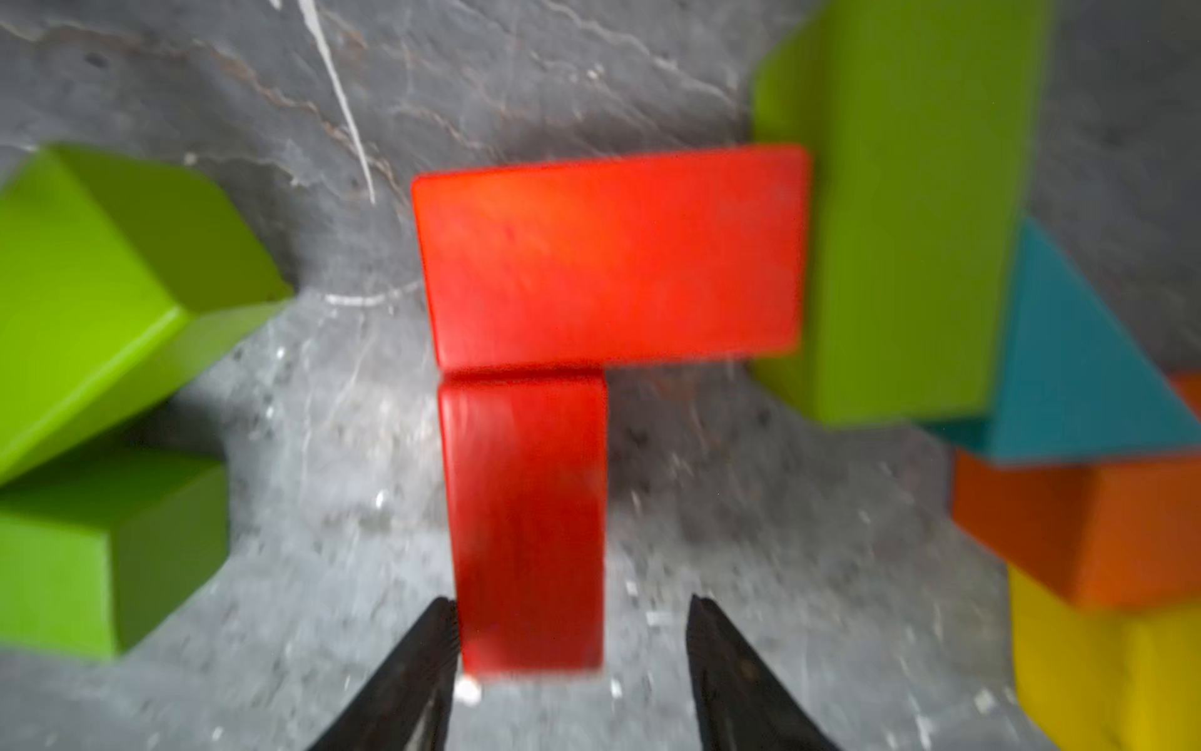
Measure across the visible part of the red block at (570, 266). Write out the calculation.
Real size ≈ 5.8 cm
Edge pixels: (426, 279), (804, 246)
Size in the image = √((804 - 426)² + (279 - 246)²) = 379 px
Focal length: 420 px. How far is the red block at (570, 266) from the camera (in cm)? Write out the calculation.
Depth = focal length · real size / size in the image = 420 · 5.8 / 379 = 6.4 cm
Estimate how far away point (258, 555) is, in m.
0.113
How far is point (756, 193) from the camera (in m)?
0.062
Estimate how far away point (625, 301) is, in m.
0.065
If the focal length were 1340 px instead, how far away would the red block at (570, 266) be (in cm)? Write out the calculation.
Depth = focal length · real size / size in the image = 1340 · 5.8 / 379 = 20.5 cm
